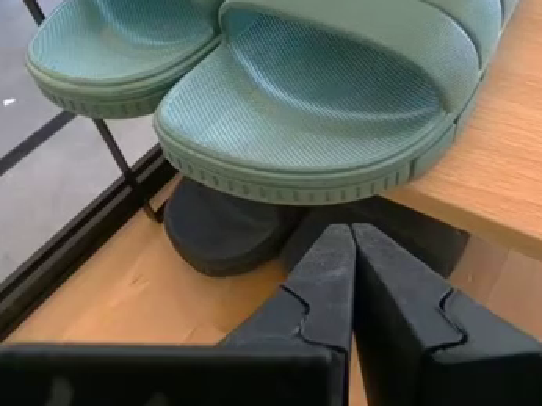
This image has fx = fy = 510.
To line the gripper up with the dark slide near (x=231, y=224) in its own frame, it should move 0.058 m left and 0.096 m down.
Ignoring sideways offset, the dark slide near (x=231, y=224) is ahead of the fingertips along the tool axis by 0.195 m.
